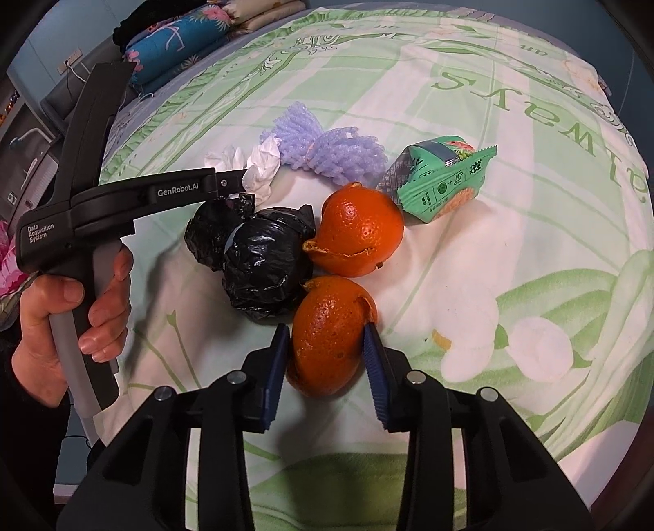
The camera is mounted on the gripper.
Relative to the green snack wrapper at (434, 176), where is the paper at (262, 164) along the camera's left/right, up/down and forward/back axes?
left: 11 centimeters / up: 4 centimeters / forward: 7 centimeters
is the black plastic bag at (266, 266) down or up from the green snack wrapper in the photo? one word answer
down
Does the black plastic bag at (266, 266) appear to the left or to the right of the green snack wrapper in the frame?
left
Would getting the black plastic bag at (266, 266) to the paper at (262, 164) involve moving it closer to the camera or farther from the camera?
farther
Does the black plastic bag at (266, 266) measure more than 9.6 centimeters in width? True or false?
false
